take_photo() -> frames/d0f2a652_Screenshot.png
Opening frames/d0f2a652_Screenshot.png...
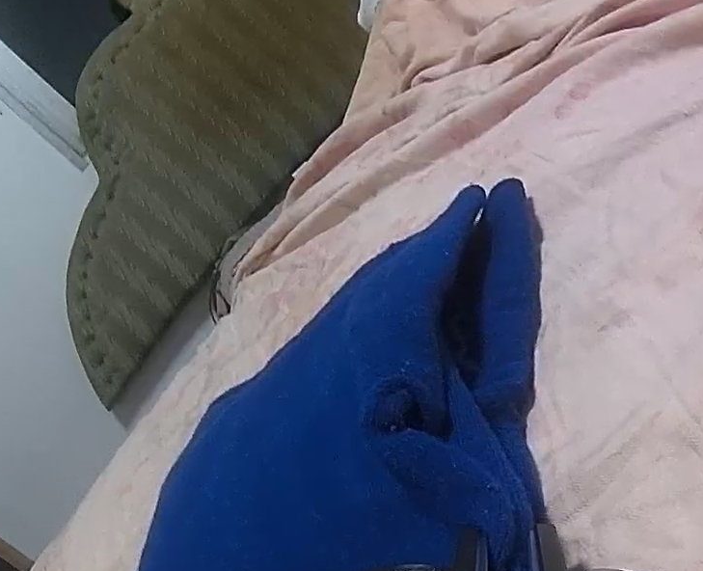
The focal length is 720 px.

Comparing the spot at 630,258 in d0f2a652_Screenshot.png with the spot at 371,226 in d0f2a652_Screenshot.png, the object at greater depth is the spot at 371,226 in d0f2a652_Screenshot.png.
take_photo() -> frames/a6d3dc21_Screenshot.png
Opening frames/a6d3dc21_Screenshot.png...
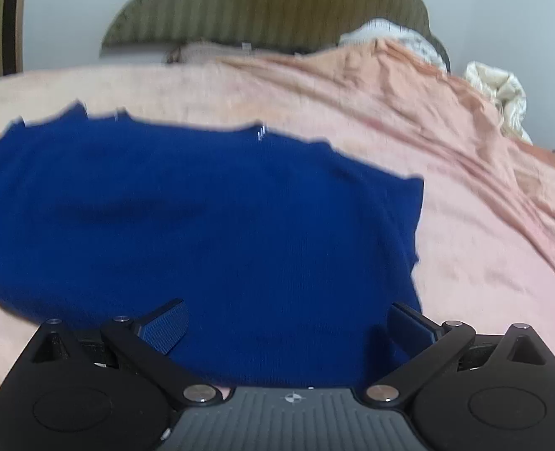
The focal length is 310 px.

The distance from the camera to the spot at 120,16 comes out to 1039 millimetres.
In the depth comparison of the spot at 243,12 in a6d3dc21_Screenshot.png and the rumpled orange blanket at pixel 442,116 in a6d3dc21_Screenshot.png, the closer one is the rumpled orange blanket at pixel 442,116 in a6d3dc21_Screenshot.png.
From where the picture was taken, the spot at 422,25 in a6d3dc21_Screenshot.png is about 1489 millimetres away.
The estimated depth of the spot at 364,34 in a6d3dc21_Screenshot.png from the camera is 715 millimetres.
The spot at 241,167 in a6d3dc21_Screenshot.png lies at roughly 242 millimetres from the camera.
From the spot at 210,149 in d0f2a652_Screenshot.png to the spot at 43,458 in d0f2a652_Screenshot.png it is 818 millimetres.
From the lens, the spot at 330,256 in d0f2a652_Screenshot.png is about 582 millimetres away.
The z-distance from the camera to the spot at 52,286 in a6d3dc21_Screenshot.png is 143 millimetres.
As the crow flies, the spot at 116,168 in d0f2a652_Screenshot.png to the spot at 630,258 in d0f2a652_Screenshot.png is 1493 millimetres.
